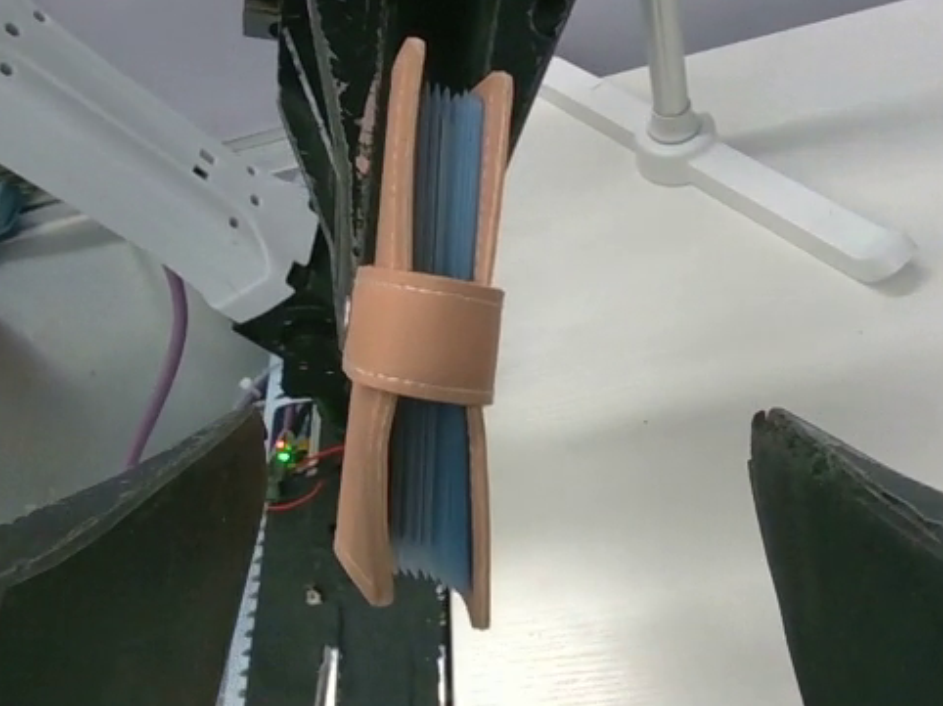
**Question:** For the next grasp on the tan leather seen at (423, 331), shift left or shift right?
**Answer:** Left

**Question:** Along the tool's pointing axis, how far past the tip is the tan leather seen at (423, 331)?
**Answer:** 1.0 cm

